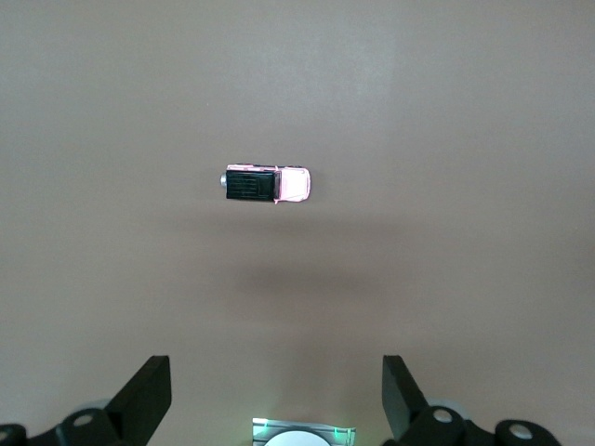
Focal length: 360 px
Lining my fingers up with the black roof takes a sideways move of 7.0 cm to the left.
The forward distance from the fingertips along the tool axis to the black roof is 36.7 cm.
